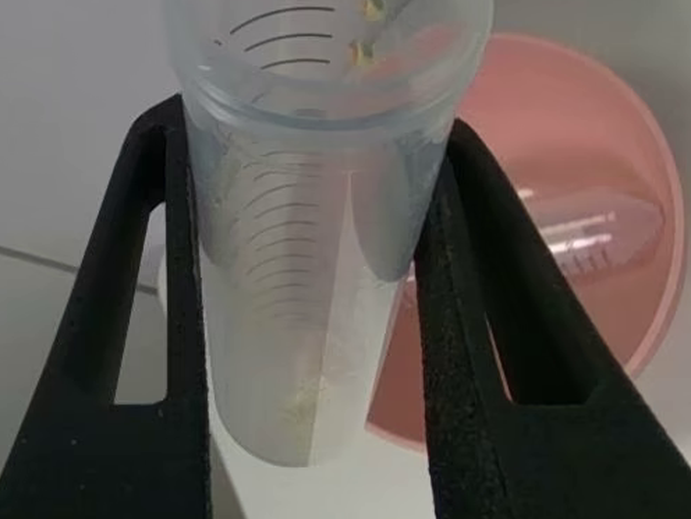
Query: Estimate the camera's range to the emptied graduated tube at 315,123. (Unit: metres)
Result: 0.089 m, roughly.
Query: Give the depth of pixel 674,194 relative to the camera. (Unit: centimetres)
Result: It's about 28.5 cm away.
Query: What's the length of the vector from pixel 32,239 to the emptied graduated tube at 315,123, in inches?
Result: Best guess: 14.9 in.
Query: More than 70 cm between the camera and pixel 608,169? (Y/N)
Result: N
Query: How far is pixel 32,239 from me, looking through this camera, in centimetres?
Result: I'd say 43.4 cm.
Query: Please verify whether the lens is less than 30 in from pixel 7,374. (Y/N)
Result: Y
